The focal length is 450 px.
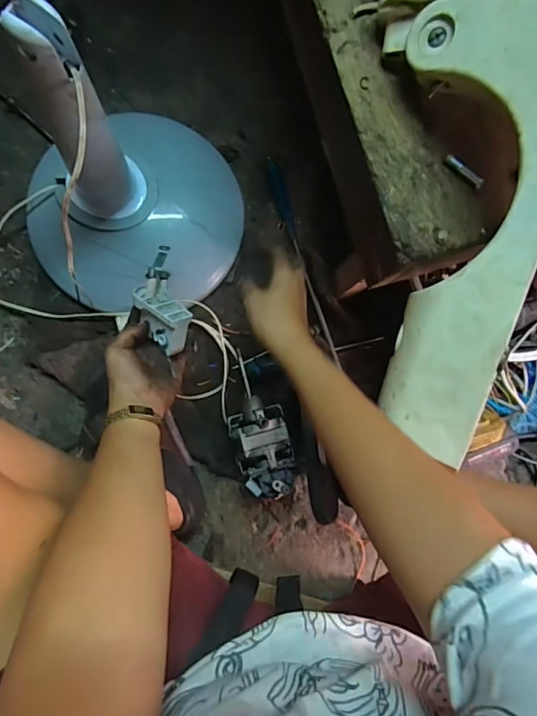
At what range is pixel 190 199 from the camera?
2.089 ft

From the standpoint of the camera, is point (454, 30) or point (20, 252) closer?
point (454, 30)

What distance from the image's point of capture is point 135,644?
0.260 meters

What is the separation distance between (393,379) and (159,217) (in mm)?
397

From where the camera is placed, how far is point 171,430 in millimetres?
618

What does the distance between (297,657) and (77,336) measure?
0.491 m

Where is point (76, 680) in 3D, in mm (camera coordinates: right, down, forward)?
(-97, 163, 230)

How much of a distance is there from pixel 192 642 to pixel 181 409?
33.3cm

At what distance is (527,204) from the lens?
1.013 ft

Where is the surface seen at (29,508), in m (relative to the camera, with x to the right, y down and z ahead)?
(-0.164, 0.103, 0.310)

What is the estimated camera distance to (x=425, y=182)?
0.378 meters

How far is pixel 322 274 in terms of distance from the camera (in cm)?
62.7

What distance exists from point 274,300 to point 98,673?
310mm

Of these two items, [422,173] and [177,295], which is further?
[177,295]

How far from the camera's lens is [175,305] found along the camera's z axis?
498 mm

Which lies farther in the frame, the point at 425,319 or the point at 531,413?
the point at 531,413

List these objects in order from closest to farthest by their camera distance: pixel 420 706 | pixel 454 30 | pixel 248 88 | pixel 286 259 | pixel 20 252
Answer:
pixel 420 706 → pixel 454 30 → pixel 286 259 → pixel 20 252 → pixel 248 88

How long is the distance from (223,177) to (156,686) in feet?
1.993

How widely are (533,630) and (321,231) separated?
54.9cm

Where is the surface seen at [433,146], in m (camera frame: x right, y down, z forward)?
(0.140, -0.179, 0.384)

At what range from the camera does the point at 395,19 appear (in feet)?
1.175

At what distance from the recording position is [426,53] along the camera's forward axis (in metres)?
0.342

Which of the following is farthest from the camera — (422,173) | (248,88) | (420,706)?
(248,88)
